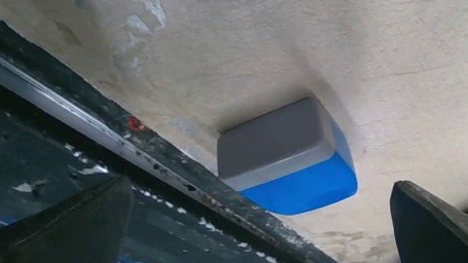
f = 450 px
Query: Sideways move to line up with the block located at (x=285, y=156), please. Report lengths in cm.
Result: right 0.8
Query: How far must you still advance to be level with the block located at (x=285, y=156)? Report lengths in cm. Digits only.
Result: 1.2
